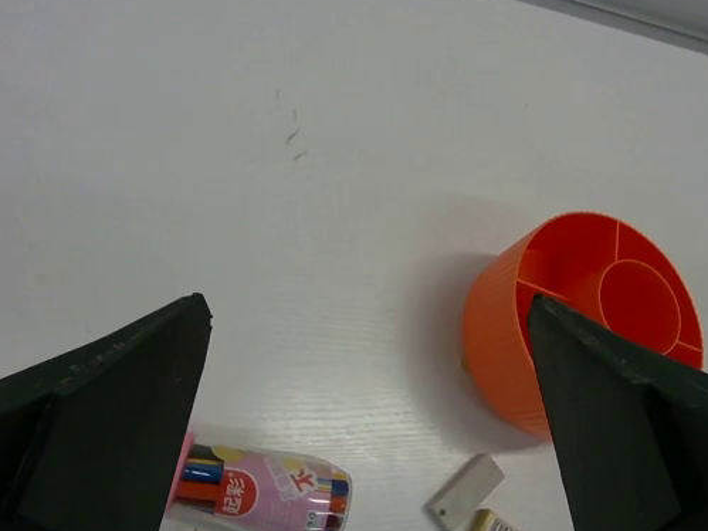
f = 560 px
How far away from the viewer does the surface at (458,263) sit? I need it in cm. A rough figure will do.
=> 44 cm
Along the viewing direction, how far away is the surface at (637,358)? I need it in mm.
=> 96 mm
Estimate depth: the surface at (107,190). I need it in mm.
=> 379 mm
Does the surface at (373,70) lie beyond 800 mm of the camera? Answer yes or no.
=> No
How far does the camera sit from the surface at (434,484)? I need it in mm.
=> 375 mm
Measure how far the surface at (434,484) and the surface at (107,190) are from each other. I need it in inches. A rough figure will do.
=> 12 in
